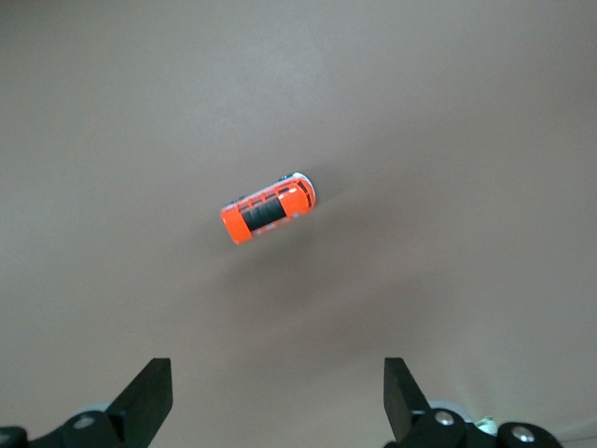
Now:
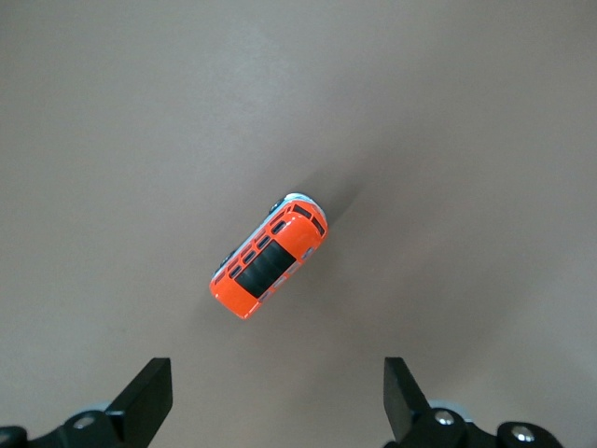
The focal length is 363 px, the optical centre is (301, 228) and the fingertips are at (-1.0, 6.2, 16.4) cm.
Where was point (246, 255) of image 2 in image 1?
[255, 200]
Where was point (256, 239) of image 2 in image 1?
[265, 193]
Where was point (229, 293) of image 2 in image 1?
[233, 221]
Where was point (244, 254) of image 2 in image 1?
[254, 199]
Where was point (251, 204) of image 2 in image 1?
[267, 170]
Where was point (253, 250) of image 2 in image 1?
[261, 199]
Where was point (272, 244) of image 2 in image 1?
[275, 200]
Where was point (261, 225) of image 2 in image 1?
[271, 185]
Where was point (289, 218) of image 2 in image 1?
[292, 188]
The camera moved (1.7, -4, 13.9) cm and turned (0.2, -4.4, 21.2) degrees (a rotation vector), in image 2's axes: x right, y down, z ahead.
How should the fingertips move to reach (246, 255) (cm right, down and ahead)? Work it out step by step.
Match in image 1: (255, 200)
Lens distortion: small
Without the rotation = (255, 200) rotated by (-0.2, 4.4, -21.2) degrees = (276, 215)
Parallax in y = 215 - 255 = -40 px
Pixels from centre = 215 - 228 = -13 px
Depth = (focal length * move down - pixels from centre * move ahead) / parallax = (363 * (-4) - (-13) * 13.9) / (-40) = (-1452 - (-180.7)) / (-40) = -1271.3 / (-40) = 31.8 cm
Right of the camera = (x - centre x) * depth / focal length = (246 - 301) * 31.8 / 363 = -4.8 cm
Down from the camera = (y - centre y) * depth / focal length = (255 - 228) * 31.8 / 363 = 2.4 cm
Offset = (right, down, depth) - fingertips = (-4.8, 2.4, 31.8) - (-1.0, 6.2, 16.4) = (-3.8, -3.8, 15.4) cm
Between the fingers? no
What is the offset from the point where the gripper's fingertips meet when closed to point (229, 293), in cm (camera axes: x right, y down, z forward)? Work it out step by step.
Match in image 1: (233, 221)
Lens distortion: small
Without the rotation = (233, 221) rotated by (-0.2, 4.4, -21.2) degrees = (263, 242)
Parallax in y = 242 - 293 = -51 px
Pixels from centre = 242 - 228 = 14 px
Depth = (focal length * move down - pixels from centre * move ahead) / parallax = (363 * (-4) - 14 * 13.9) / (-51) = (-1452 - 194.6) / (-51) = -1646.6 / (-51) = 32.3 cm
Right of the camera = (x - centre x) * depth / focal length = (229 - 301) * 32.3 / 363 = -6.4 cm
Down from the camera = (y - centre y) * depth / focal length = (293 - 228) * 32.3 / 363 = 5.8 cm
Offset = (right, down, depth) - fingertips = (-6.4, 5.8, 32.3) - (-1.0, 6.2, 16.4) = (-5.4, -0.4, 15.9) cm
Between the fingers? no
